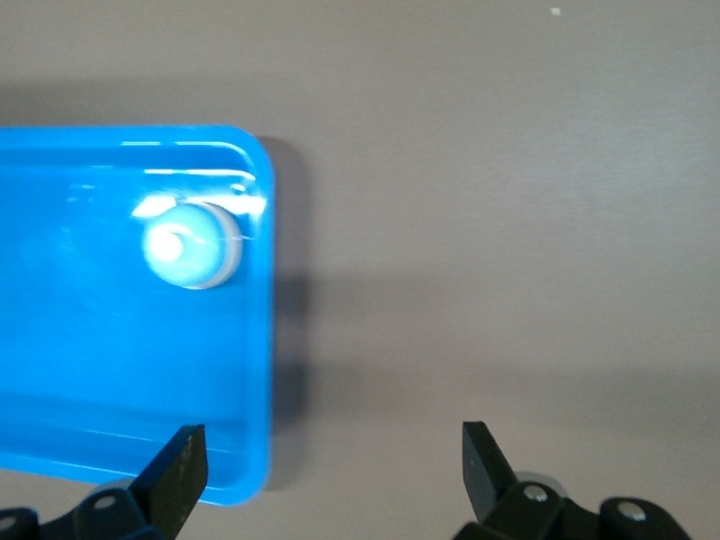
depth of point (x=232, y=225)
roughly 31.0 centimeters
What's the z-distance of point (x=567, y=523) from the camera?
roughly 9.8 centimeters
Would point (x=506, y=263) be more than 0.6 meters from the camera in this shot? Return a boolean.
false
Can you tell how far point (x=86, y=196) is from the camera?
roughly 33.7 centimeters
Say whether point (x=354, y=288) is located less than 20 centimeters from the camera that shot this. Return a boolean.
false
